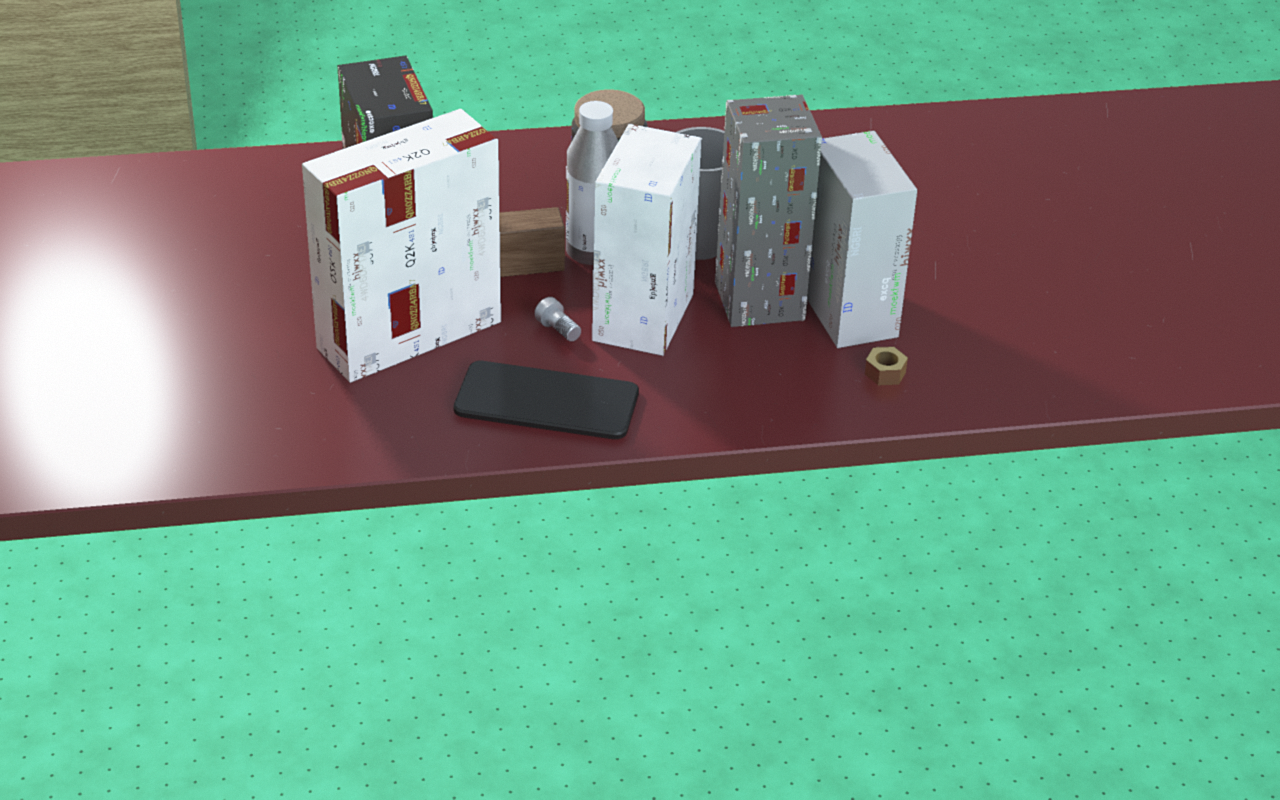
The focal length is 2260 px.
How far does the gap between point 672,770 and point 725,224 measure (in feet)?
3.08

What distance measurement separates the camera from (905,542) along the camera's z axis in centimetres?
306.4

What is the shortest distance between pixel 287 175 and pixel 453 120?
1.094ft

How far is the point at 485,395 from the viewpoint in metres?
1.94

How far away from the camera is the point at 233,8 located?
4.12m

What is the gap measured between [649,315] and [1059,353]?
14.63 inches

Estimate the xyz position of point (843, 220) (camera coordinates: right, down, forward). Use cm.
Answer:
(17.6, -15.5, 195.0)

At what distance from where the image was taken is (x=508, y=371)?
77.55 inches

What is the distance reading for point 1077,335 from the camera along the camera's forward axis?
6.714ft

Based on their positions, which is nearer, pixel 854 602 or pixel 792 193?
pixel 792 193

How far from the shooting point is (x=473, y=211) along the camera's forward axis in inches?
76.44

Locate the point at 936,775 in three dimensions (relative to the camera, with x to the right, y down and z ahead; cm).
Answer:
(36.0, 45.6, 274.4)

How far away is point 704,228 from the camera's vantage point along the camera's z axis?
2.09 meters

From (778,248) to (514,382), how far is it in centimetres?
26.2

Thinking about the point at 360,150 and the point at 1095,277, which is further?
the point at 1095,277

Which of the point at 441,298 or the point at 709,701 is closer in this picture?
the point at 441,298

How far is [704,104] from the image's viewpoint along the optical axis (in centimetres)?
391.2
